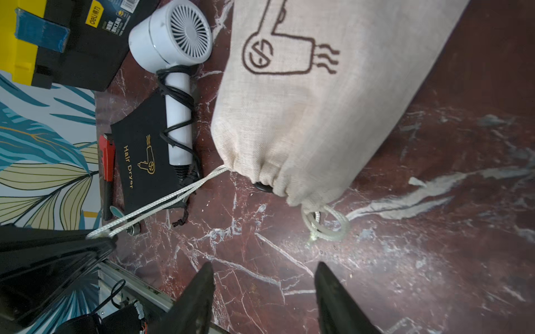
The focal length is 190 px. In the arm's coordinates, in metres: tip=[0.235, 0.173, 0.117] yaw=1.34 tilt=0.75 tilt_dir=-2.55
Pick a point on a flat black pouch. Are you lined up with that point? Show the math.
Flat black pouch: pixel (141, 162)
Where the gripper would land if it went straight down: (327, 221)
Offset right in the picture ≈ -0.377 m
Offset up in the picture ≈ 0.059 m
Picture right, in the arm's axes = (cos(yaw), sin(yaw)) = (cos(1.34), sin(1.34)) = (0.229, 0.973)
Picture up, in the arm's axes = (-sin(yaw), cos(yaw)) = (-0.973, 0.229)
Move = offset right × picture right + offset up × picture up = -0.377 × (0.229, 0.973) + 0.059 × (-0.973, 0.229) = (-0.144, -0.353) m
New position = tip + move = (0.235, 0.173) + (-0.144, -0.353) = (0.091, -0.180) m
Length of the move = √((-0.144)² + (-0.353)²) = 0.381 m
Lined up (within 0.02 m)? 0.381 ≥ 0.02, so no
